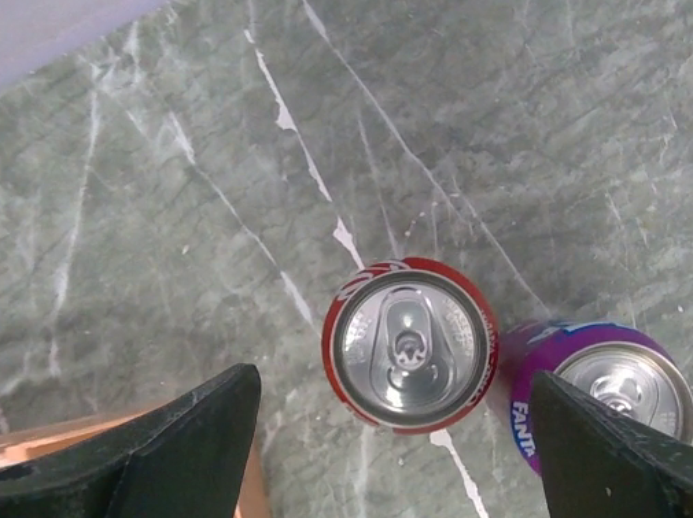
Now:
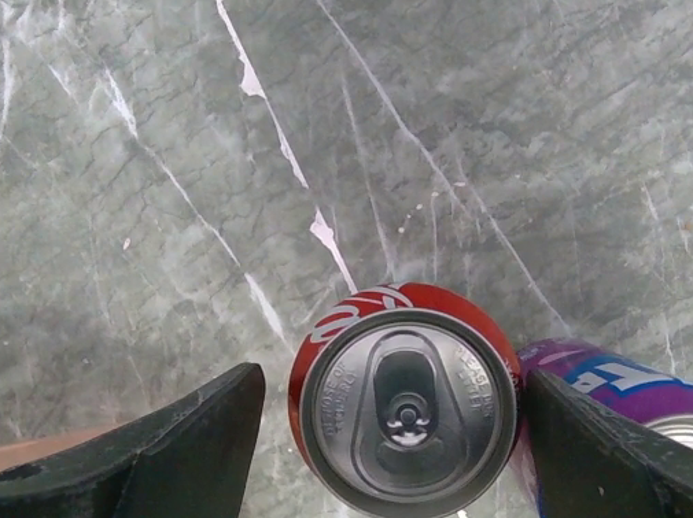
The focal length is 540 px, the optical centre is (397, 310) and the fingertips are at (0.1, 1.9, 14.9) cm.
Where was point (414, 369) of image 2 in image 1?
[414, 314]
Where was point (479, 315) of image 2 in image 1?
[462, 279]
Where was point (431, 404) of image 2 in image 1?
[426, 340]
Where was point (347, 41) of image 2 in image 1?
[361, 84]
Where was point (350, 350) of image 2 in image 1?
[366, 302]
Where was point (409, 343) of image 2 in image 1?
[409, 295]
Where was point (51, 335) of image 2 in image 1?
[123, 325]
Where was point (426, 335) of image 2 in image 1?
[421, 289]
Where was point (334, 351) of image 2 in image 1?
[354, 304]
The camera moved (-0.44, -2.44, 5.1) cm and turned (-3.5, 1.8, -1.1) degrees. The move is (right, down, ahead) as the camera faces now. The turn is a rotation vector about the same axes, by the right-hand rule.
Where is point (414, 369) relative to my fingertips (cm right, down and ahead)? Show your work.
Same point in image 1: (414, 314)
Lens distortion: small
Without the rotation = (414, 314) rotated by (3.5, -1.8, 1.1) degrees = (397, 281)
Disparity in y = 281 − 369 = -88 px
Pixels from centre = 281 − 310 = -29 px
Depth = (focal length × move down − pixels from centre × move ahead) / disparity = (540 × (-2.44) − (-29) × 5.1) / (-88) = (-1317.6 − (-147.9)) / (-88) = -1169.7 / (-88) = 13.3 cm
Right of the camera = (x − centre x) × depth / focal length = (414 − 397) × 13.3 / 540 = 0.4 cm
Down from the camera = (y − centre y) × depth / focal length = (369 − 310) × 13.3 / 540 = 1.5 cm
From the fingertips = (right, down, depth) − fingertips = (0.4, 1.5, 13.3) − (0.1, 1.9, 14.9) = (0.3, -0.4, -1.6) cm
Between the fingers? maybe
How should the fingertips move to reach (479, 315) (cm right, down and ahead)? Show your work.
Same point in image 1: (462, 279)
Lens distortion: small
Without the rotation = (462, 279) rotated by (3.5, -1.8, 1.1) degrees = (446, 247)
Disparity in y = 247 − 315 = -68 px
Pixels from centre = 247 − 310 = -63 px
Depth = (focal length × move down − pixels from centre × move ahead) / disparity = (540 × (-2.44) − (-63) × 5.1) / (-68) = (-1317.6 − (-321.3)) / (-68) = -996.3 / (-68) = 14.7 cm
Right of the camera = (x − centre x) × depth / focal length = (479 − 397) × 14.7 / 540 = 2.2 cm
Down from the camera = (y − centre y) × depth / focal length = (315 − 310) × 14.7 / 540 = 0.1 cm
From the fingertips = (right, down, depth) − fingertips = (2.2, 0.1, 14.7) − (0.1, 1.9, 14.9) = (2.1, -1.8, -0.2) cm
Between the fingers? maybe
